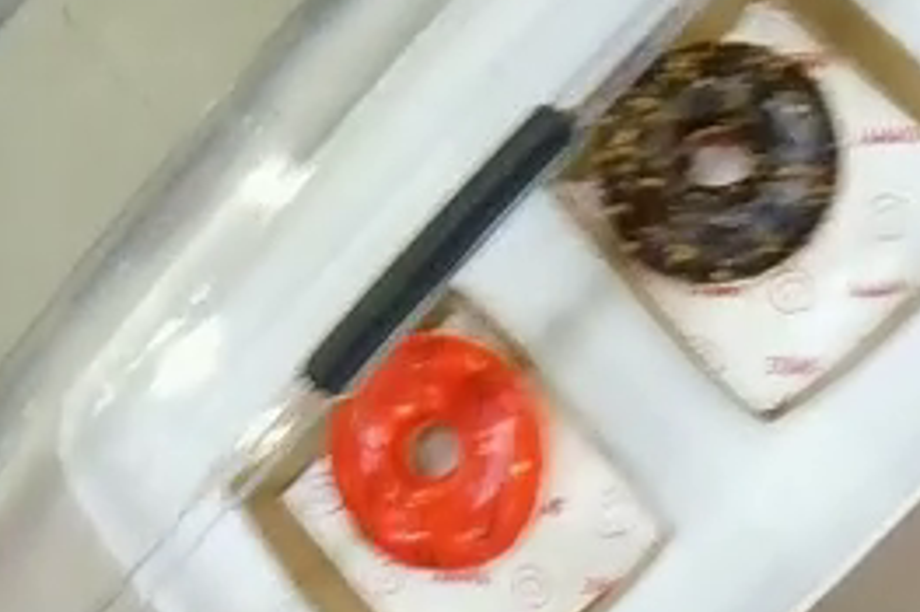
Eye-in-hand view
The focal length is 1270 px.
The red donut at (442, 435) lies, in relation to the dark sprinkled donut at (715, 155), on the left side of it in the image.
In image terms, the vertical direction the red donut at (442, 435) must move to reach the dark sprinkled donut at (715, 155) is up.
